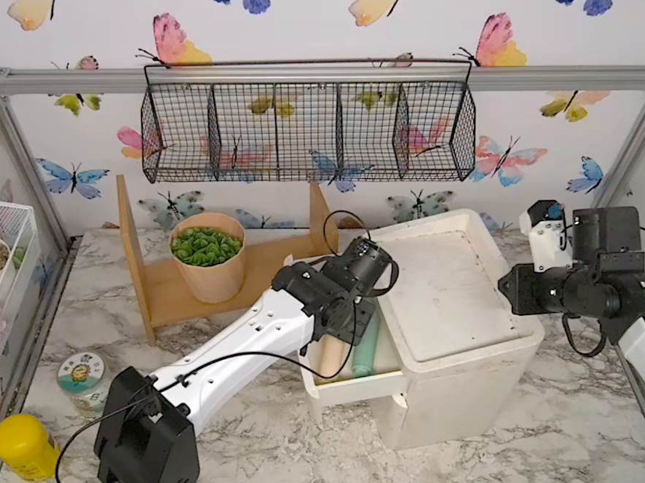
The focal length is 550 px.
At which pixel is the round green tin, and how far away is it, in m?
(81, 372), 0.924 m
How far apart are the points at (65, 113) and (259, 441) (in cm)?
70.1
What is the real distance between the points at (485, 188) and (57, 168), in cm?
89.3
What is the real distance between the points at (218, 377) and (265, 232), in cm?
77.1
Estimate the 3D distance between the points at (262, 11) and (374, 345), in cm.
57.3
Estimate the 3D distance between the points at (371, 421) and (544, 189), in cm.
63.3
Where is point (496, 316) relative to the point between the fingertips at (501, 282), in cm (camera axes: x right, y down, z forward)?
-1.4, 5.0, -1.5
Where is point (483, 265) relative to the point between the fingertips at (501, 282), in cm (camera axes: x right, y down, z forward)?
-1.0, -2.8, 4.8
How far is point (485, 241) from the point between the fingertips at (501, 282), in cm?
7.8
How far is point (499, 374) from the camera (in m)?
0.763
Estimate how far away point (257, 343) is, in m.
0.555
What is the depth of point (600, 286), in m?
0.570
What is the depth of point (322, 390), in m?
0.754
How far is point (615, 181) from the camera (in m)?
1.112
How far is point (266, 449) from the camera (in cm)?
92.5
